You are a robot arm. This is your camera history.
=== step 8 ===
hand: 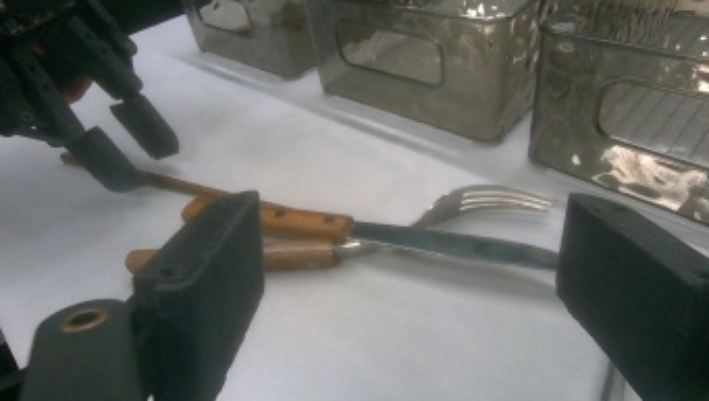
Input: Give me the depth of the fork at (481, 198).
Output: about 22 centimetres
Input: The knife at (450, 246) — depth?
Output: about 19 centimetres
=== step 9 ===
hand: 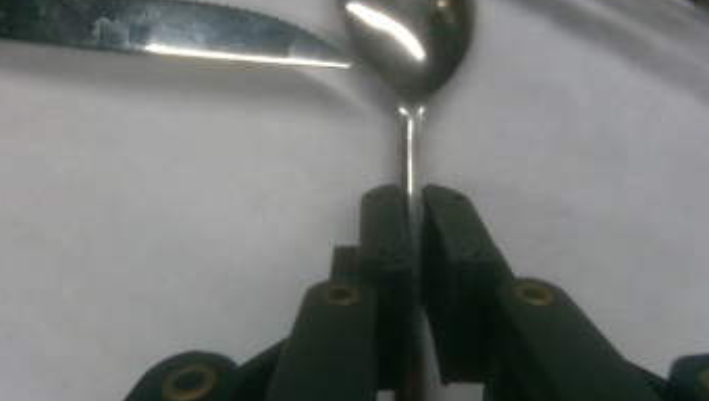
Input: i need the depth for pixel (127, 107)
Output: about 12 centimetres
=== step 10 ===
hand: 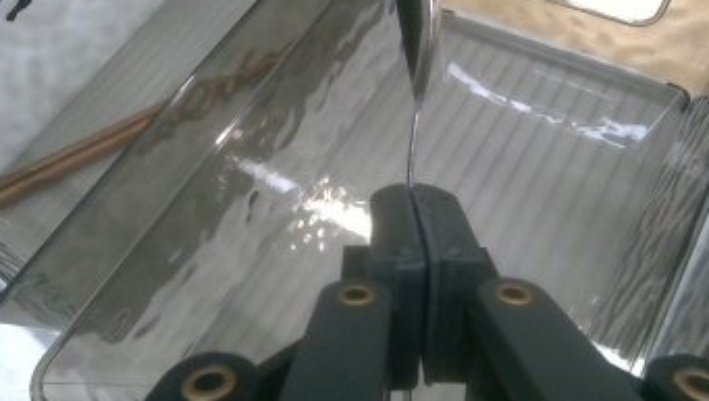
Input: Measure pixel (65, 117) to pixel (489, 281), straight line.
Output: about 31 centimetres
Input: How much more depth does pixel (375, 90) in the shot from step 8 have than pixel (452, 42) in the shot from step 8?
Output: about 7 centimetres
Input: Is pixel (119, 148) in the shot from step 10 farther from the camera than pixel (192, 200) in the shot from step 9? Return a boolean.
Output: true
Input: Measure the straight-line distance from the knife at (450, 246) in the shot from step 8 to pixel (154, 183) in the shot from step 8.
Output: about 19 centimetres
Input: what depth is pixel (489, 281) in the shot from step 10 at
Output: about 7 centimetres
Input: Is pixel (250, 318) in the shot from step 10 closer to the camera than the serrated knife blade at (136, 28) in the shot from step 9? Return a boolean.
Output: false
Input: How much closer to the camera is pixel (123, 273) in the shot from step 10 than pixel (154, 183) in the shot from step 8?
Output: 13 centimetres
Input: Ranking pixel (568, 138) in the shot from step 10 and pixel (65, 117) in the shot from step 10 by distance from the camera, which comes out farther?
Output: pixel (65, 117) in the shot from step 10
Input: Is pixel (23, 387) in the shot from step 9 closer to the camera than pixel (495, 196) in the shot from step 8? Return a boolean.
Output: true
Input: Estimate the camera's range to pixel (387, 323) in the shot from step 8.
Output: about 19 centimetres
